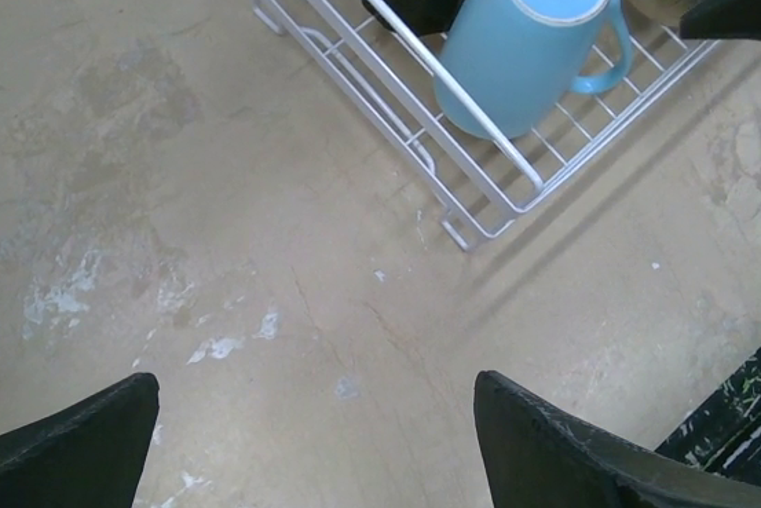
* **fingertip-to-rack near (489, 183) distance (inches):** 7.6
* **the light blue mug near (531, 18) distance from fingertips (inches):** 8.9
